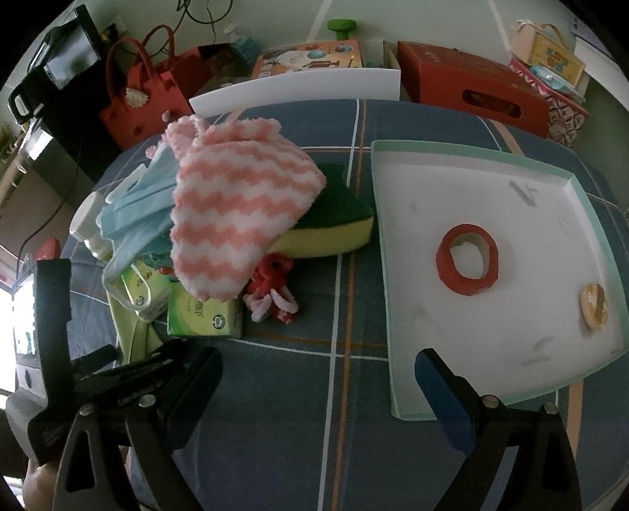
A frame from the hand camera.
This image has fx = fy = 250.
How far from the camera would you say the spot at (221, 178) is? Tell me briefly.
About 11.6 centimeters from the camera.
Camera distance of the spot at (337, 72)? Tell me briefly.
It's about 33.0 centimeters away.
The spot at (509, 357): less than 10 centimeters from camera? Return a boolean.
false
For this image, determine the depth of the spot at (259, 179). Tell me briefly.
12.5 centimeters.
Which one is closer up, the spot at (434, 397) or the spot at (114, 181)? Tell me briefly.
The spot at (434, 397), it seems.
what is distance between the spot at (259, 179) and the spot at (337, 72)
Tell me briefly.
Somewhere around 34.5 centimeters.
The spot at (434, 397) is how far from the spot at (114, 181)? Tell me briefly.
Looks like 55.0 centimeters.
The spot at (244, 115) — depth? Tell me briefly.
Looks like 35.2 centimeters.
